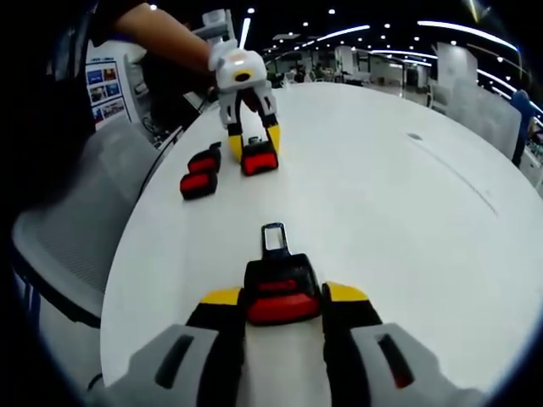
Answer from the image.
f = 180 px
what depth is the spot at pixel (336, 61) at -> 3.676 meters
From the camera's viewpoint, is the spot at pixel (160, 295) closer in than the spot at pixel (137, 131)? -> yes
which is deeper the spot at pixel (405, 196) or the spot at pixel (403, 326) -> the spot at pixel (405, 196)
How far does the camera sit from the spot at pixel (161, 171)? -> 0.342 meters
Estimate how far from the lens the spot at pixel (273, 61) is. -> 4.369 meters
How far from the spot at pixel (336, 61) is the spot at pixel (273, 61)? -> 2.021 meters
